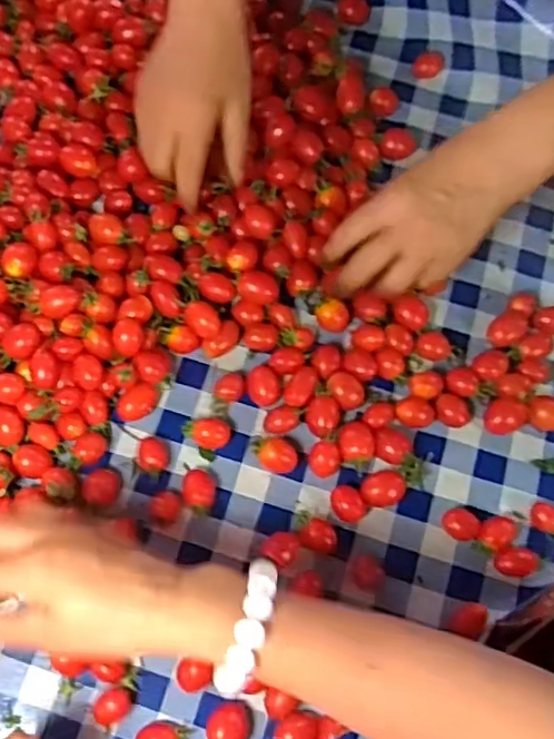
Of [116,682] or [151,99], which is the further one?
[151,99]

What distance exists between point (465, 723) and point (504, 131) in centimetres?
39.3

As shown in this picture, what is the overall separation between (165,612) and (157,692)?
162 millimetres

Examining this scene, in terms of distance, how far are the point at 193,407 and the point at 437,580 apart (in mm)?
228

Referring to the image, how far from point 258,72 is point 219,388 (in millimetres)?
295

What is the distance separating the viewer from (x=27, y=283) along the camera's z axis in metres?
0.55

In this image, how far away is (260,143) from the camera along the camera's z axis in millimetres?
652

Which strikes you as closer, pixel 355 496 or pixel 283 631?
pixel 283 631

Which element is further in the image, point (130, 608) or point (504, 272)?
point (504, 272)

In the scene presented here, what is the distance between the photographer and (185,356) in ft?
1.90

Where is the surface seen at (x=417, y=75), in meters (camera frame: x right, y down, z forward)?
(0.124, -0.273, 0.763)

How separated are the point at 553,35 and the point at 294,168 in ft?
0.77

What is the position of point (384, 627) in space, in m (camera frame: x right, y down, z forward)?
(0.051, 0.128, 0.338)

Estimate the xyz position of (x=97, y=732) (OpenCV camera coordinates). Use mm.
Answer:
(-123, 254, 434)

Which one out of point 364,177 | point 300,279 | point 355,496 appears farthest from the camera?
point 364,177

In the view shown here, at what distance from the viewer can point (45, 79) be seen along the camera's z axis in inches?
26.37

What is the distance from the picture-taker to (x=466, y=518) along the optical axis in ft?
1.77

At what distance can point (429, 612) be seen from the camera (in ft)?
1.69

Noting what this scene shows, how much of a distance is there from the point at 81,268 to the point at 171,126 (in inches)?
4.98

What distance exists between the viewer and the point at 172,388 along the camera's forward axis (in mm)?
560

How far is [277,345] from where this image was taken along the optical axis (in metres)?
0.59

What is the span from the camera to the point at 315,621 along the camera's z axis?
0.34 meters

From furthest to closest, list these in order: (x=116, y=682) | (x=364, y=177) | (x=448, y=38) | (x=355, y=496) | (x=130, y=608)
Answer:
(x=448, y=38), (x=364, y=177), (x=355, y=496), (x=116, y=682), (x=130, y=608)
